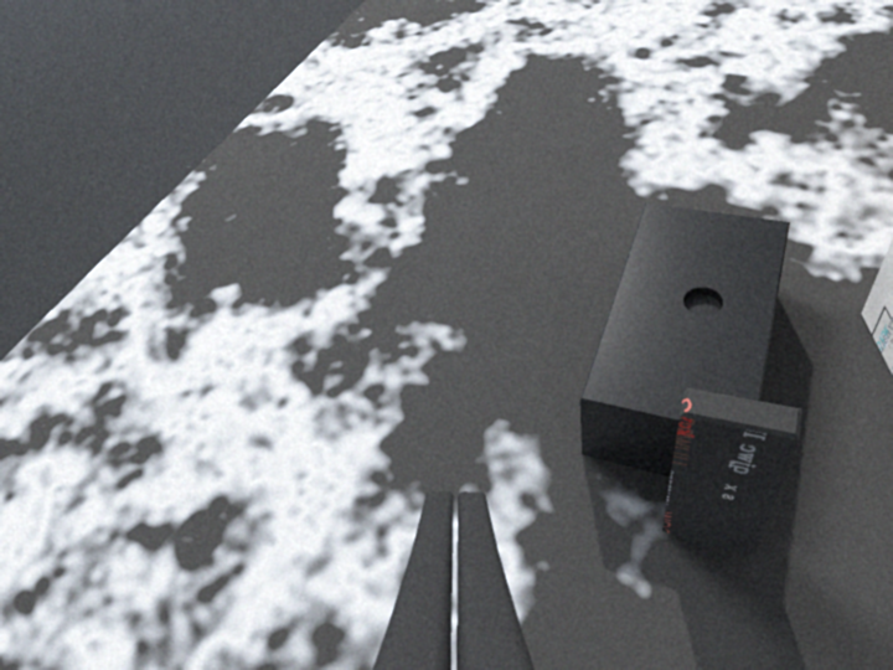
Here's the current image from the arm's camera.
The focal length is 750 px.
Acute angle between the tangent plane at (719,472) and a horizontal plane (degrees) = 90
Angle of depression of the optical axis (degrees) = 50
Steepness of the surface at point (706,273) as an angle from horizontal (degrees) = 0
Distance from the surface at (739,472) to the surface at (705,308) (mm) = 58
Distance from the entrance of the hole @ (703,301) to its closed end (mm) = 3
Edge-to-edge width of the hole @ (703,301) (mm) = 10
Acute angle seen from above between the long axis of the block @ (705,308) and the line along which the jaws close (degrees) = 70
